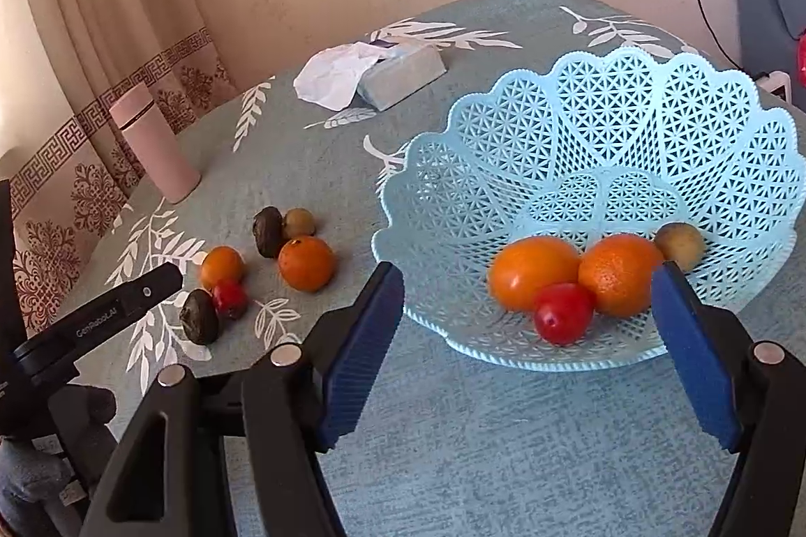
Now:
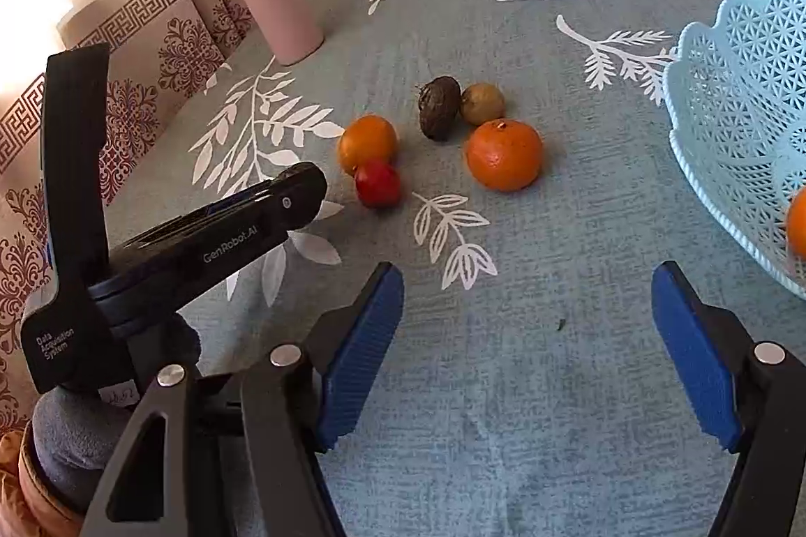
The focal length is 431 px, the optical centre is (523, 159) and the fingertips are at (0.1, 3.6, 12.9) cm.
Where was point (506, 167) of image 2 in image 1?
[301, 273]
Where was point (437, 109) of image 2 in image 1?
[263, 234]
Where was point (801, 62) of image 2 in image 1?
[541, 137]
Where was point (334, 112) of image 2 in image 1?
[206, 243]
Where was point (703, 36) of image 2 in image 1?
[433, 142]
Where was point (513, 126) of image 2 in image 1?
[306, 241]
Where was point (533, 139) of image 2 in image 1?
[323, 249]
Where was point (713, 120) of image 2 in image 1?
[444, 210]
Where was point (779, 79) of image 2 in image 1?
[520, 158]
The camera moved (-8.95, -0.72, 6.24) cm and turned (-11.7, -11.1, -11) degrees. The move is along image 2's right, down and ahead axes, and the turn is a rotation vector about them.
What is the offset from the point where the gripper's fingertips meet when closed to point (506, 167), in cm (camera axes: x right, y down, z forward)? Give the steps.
In image 1: (301, 273)
Lens distortion: too large to triangulate
Estimated depth ≈ 21.1 cm
Right of the camera = (x - centre x) * depth / focal length = (506 - 523) * 21.1 / 431 = -0.8 cm
Down from the camera = (y - centre y) * depth / focal length = (167 - 159) * 21.1 / 431 = 0.4 cm
From the fingertips = (right, down, depth) - fingertips = (-0.8, 0.4, 21.1) - (0.1, 3.6, 12.9) = (-0.9, -3.2, 8.2) cm
Between the fingers? no
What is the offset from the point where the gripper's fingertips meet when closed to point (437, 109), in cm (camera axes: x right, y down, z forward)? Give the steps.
In image 1: (263, 234)
Lens distortion: too large to triangulate
Estimated depth ≈ 25.4 cm
Right of the camera = (x - centre x) * depth / focal length = (437 - 523) * 25.4 / 431 = -5.1 cm
Down from the camera = (y - centre y) * depth / focal length = (109 - 159) * 25.4 / 431 = -2.9 cm
From the fingertips = (right, down, depth) - fingertips = (-5.1, -2.9, 25.4) - (0.1, 3.6, 12.9) = (-5.2, -6.5, 12.5) cm
Between the fingers? no
